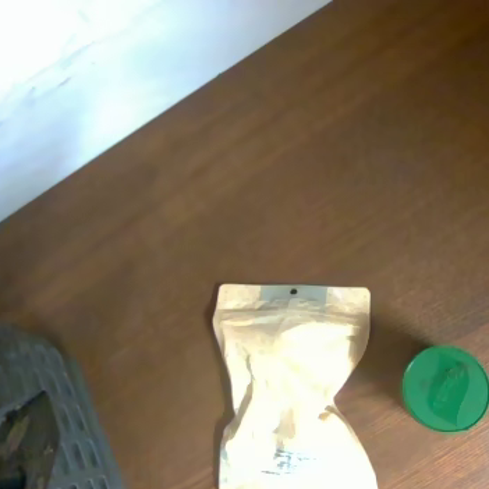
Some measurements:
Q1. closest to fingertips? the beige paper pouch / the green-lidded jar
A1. The green-lidded jar

